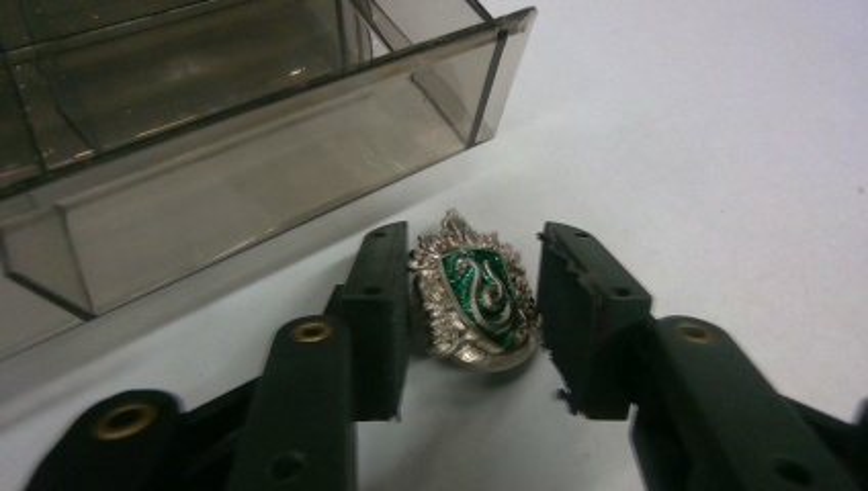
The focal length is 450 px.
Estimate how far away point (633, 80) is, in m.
0.162
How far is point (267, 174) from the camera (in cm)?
6.5
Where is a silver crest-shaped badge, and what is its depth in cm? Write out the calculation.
Location: (473, 293)
Opposite edges: (453, 209), (495, 372)
Apparent size = sqrt((495 - 453)^2 + (372 - 209)^2) = 168 px
Real size ≈ 3.7 cm
Depth = focal length * real size / apparent size = 450 * 3.7 / 168 = 9.9 cm
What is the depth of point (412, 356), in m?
0.104
